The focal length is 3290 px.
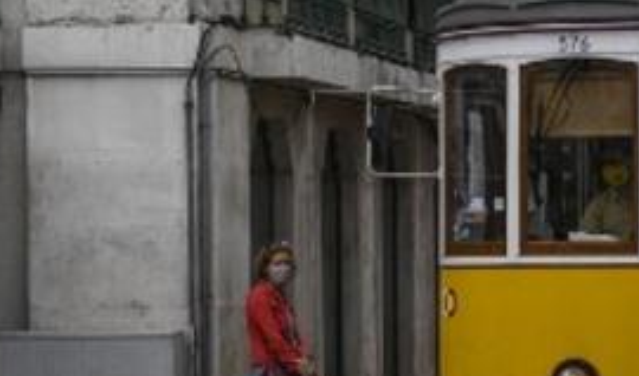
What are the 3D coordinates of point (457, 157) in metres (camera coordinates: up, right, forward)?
(0.15, 0.65, 15.52)

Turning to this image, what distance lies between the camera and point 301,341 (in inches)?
794

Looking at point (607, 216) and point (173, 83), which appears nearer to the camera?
point (607, 216)

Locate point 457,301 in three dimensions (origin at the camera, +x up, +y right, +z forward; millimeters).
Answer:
(-531, 648, 15383)

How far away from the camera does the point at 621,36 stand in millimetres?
14999

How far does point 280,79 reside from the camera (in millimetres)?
20557

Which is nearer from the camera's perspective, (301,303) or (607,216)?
(607,216)

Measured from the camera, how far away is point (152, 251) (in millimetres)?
19132

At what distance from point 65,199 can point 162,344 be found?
1.07 meters

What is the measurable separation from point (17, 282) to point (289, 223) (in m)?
3.09

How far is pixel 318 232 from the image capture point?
22.8 metres

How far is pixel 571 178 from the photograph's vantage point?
15.1 metres

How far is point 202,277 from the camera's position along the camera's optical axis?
1932cm

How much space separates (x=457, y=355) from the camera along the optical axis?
15.3m

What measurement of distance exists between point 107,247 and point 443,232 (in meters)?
4.00

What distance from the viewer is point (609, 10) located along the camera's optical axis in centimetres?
1506

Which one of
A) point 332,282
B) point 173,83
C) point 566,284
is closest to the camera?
point 566,284

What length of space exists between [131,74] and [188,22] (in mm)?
449

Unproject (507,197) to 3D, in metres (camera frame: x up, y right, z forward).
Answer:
(-0.04, 0.87, 15.21)

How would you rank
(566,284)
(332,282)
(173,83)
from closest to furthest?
(566,284) < (173,83) < (332,282)

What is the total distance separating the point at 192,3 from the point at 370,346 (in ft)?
18.4

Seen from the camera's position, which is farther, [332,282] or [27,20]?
[332,282]

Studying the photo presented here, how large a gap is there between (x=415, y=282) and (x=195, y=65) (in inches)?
291
